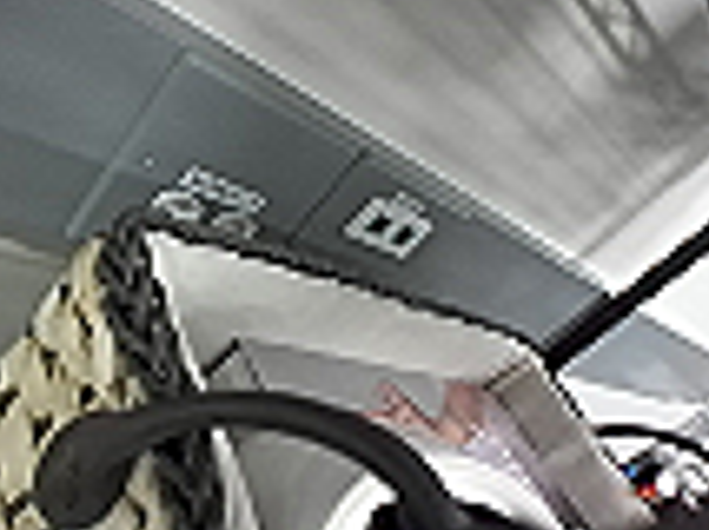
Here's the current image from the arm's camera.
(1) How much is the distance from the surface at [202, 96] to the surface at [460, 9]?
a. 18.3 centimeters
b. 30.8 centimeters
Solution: a
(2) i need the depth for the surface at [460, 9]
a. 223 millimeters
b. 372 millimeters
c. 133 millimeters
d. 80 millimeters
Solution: b
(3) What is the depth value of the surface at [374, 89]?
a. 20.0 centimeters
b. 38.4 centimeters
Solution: b
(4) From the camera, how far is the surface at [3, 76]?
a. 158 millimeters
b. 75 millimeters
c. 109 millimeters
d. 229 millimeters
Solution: d
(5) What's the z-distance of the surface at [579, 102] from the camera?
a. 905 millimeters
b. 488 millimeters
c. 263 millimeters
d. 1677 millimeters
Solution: b
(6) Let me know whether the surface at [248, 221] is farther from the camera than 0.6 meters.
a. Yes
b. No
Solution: b
